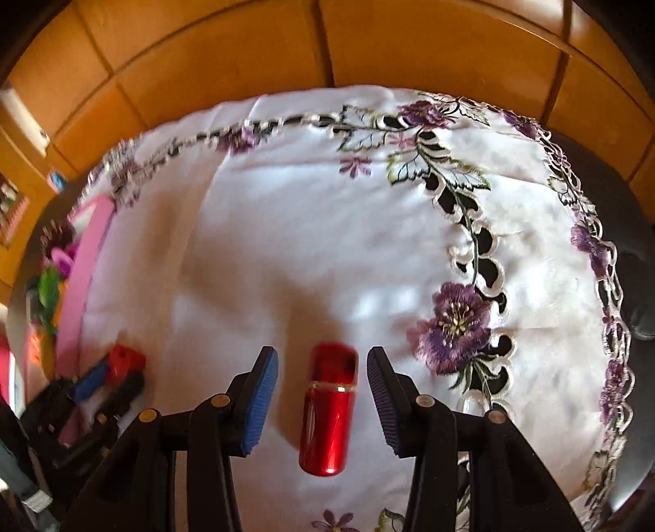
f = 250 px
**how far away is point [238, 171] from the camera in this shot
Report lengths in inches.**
around 8 inches

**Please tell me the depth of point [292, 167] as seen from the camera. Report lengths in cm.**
around 21 centimetres

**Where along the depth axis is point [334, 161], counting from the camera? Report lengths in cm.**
around 20 centimetres

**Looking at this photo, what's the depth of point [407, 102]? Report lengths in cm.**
around 23 centimetres

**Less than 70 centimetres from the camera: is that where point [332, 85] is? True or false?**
true

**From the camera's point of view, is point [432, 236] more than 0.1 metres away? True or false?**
true

